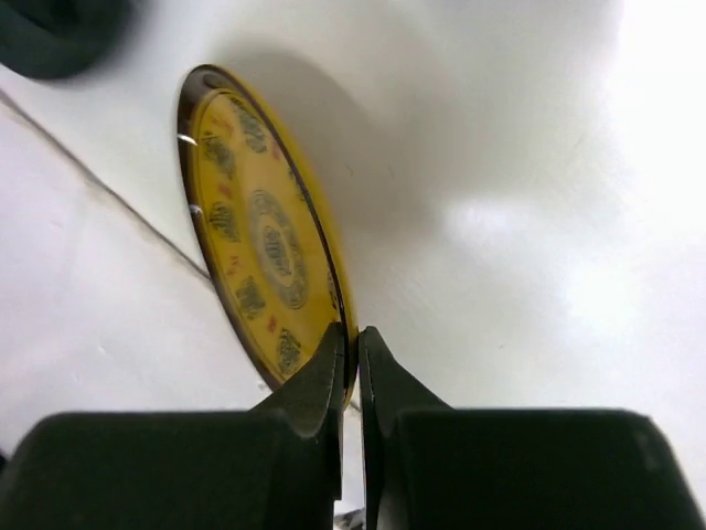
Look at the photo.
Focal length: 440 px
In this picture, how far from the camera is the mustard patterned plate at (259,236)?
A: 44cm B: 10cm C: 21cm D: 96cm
C
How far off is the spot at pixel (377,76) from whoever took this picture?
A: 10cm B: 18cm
B
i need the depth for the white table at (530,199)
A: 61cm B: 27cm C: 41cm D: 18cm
D
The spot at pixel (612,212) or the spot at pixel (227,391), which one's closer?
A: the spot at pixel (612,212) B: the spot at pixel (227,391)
A
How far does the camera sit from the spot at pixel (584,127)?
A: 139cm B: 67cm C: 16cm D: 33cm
C
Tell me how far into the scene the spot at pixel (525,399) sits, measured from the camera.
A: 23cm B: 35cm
A
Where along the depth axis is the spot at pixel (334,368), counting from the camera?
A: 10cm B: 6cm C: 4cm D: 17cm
A
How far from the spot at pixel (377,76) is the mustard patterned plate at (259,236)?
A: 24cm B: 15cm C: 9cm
C
